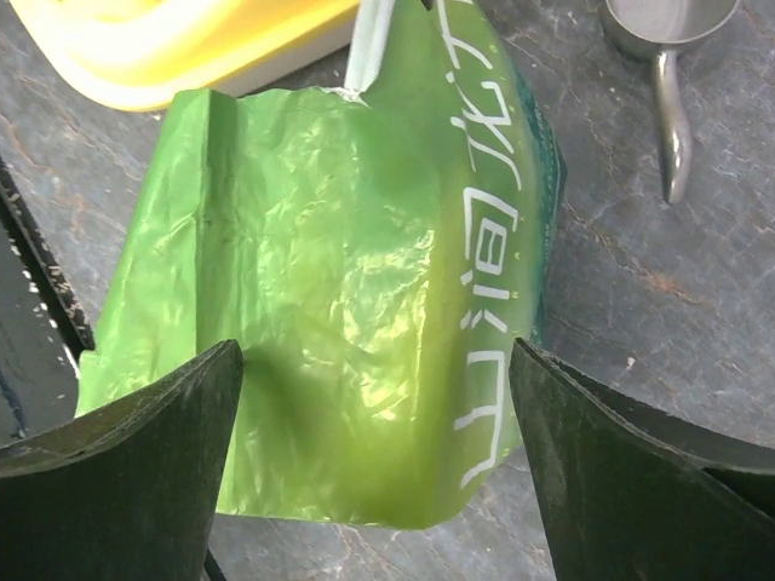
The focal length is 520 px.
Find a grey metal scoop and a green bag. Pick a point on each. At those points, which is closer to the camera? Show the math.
Grey metal scoop: at (653, 27), depth ≈ 34.7 cm
Green bag: at (339, 236), depth ≈ 14.6 cm
Comparison: 14.6 < 34.7
Answer: green bag
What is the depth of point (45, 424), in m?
0.392
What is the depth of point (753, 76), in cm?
34.5
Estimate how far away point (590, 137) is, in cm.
35.5
